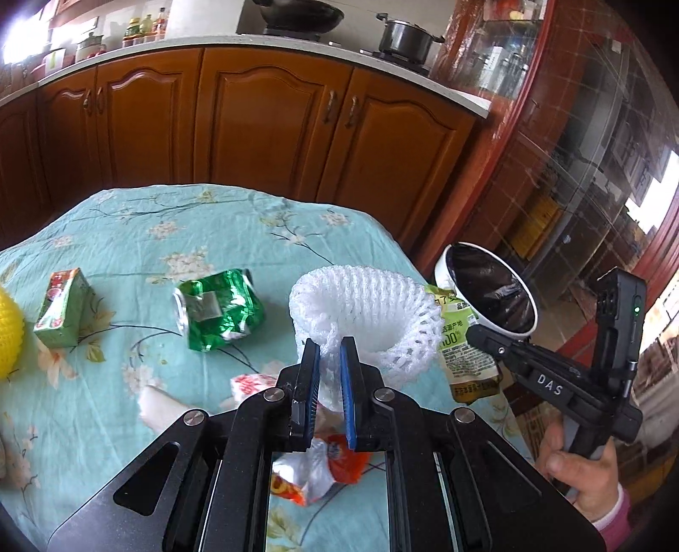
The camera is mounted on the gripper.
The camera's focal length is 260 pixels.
Taking depth into account, point column 520, row 322 and point column 143, row 282 are 562 millimeters apart.
From the viewpoint of this photo, point column 406, row 294 is 146 millimeters away.
Seen from the camera, of point column 325, row 193 and point column 187, row 343 the further one is point column 325, row 193.
As far as I can tell, point column 520, row 322 is 363 millimeters from the camera.
Going straight from point column 464, row 395 to point column 309, row 130 covers 797 millimeters.
The vector from point column 325, row 193 to point column 406, row 294 has a length of 812 millimeters.
